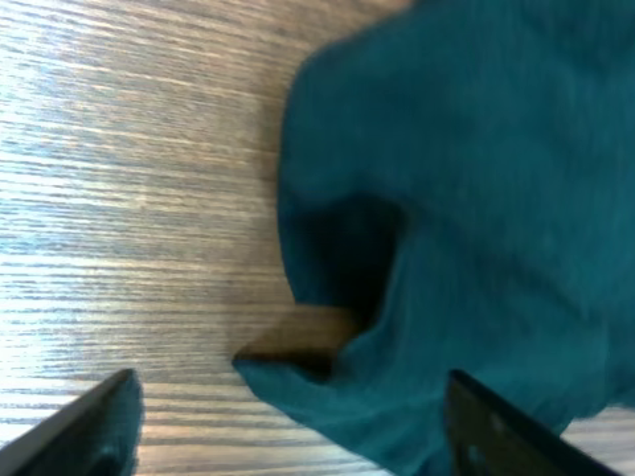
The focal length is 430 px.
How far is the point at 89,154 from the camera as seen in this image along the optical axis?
4.20 inches

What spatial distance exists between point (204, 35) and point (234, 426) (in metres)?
0.119

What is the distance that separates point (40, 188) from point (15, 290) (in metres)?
0.028

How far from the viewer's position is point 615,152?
0.161 metres

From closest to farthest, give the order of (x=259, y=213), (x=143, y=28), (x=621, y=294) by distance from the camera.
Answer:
(x=143, y=28), (x=259, y=213), (x=621, y=294)

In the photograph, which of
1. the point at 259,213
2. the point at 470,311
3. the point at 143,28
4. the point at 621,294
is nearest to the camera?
the point at 143,28

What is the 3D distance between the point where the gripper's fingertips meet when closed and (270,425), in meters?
0.060

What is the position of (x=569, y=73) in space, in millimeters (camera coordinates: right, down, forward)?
(83, -55, 146)

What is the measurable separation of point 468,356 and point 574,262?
0.183ft

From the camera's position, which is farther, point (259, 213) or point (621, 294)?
point (621, 294)

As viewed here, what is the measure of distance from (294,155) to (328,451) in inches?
4.25

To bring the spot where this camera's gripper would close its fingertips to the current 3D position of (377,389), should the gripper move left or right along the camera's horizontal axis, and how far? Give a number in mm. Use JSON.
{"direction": "right", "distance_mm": 26}

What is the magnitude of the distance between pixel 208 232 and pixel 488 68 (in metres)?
0.099

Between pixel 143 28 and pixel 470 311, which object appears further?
pixel 470 311

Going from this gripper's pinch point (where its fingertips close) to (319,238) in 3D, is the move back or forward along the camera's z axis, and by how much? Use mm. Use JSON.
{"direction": "forward", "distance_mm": 37}

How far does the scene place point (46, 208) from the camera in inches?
4.18

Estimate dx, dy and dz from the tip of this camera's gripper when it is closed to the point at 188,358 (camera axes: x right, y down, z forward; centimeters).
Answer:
(-3.4, 0.3, 3.5)

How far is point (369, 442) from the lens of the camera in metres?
0.157

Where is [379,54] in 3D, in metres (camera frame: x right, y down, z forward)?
(0.017, -0.052, 0.122)

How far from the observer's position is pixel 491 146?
143mm

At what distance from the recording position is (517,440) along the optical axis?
6.7 cm

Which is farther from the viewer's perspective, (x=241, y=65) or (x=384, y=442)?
(x=384, y=442)

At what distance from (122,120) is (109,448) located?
7.6 centimetres

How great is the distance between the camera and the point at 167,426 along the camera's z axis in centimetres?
13.3

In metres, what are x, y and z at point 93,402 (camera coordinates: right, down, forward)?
(-0.040, 0.029, 0.074)

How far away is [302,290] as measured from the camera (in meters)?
0.136

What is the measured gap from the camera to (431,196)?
0.140 metres
